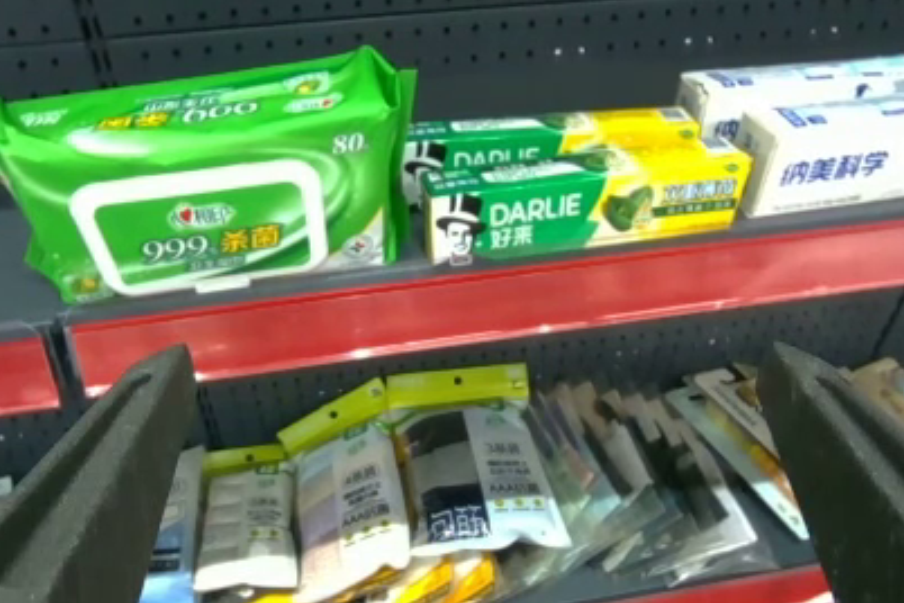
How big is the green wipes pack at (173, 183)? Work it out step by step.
True size ~ 18.5 cm
Opposite edges: (18, 204), (399, 153)
Apparent size = sqrt((399 - 18)**2 + (204 - 153)**2) = 384 px
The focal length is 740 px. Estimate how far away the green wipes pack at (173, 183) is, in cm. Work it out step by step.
Depth = focal length * true size / apparent size = 740 * 18.5 / 384 = 35.7 cm
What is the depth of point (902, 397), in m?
1.051
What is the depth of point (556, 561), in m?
0.854
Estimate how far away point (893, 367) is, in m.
1.074
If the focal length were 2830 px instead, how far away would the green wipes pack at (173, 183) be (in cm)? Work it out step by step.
Depth = focal length * true size / apparent size = 2830 * 18.5 / 384 = 136.3 cm
